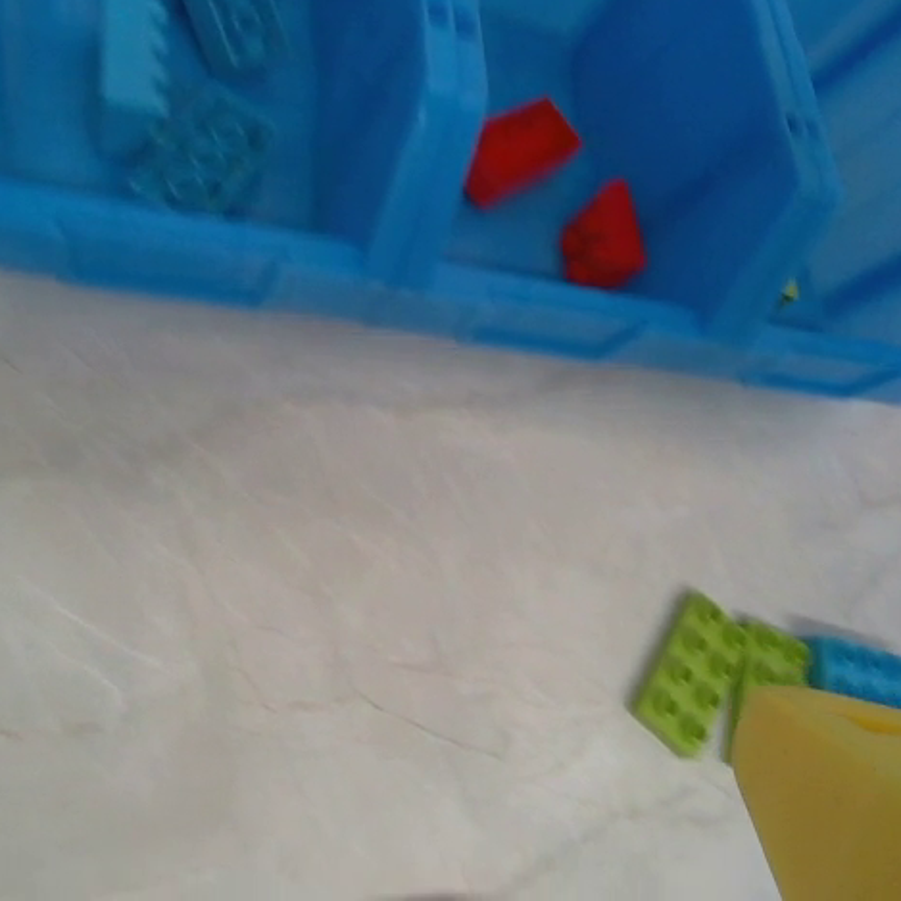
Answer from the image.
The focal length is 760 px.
From the fingertips, the distance to the red lego at x=527, y=141 comes to 336 millimetres.
